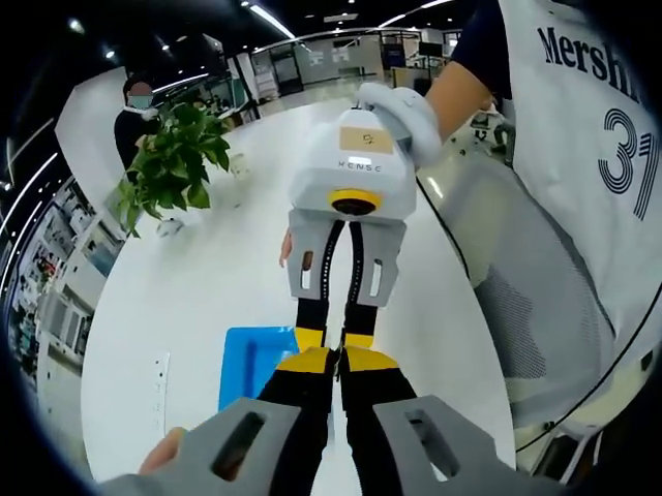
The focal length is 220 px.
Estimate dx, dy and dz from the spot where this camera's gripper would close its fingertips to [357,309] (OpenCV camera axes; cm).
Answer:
(1.3, -1.6, 3.2)

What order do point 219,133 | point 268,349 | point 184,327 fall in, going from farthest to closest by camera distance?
point 219,133 > point 184,327 > point 268,349

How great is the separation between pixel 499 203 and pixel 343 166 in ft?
1.07

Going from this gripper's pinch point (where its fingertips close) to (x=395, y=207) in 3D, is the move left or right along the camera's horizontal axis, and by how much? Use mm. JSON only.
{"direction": "right", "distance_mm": 29}

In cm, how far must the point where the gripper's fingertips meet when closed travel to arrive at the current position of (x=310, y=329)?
3.7

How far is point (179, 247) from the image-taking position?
0.52 metres

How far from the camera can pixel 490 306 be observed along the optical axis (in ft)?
0.97

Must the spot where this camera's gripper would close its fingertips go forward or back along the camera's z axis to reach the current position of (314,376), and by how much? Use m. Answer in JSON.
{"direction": "back", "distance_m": 0.038}

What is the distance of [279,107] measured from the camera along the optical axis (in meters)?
3.81

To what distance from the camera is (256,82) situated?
4313 millimetres

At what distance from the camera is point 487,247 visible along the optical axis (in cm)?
31.2

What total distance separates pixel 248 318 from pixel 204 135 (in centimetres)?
44.1

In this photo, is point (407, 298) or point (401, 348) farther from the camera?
point (407, 298)

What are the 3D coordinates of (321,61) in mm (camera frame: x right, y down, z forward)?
(-346, -4953, 4161)

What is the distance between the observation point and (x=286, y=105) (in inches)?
150.82

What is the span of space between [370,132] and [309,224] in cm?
7.9

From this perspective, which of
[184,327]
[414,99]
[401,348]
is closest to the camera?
[414,99]

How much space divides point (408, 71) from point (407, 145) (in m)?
5.19

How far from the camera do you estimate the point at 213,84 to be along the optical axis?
3.78 metres

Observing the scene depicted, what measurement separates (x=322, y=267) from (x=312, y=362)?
0.240 feet

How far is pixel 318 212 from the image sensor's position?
15.1 cm

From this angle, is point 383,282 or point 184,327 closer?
point 383,282

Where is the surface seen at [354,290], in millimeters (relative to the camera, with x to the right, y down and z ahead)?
(14, 30, 151)

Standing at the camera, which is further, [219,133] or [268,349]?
[219,133]

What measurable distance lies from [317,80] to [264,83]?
1.47 m

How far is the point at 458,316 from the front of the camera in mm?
276

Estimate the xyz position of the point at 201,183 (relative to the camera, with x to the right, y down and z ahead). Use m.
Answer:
(-0.326, -0.160, 0.445)
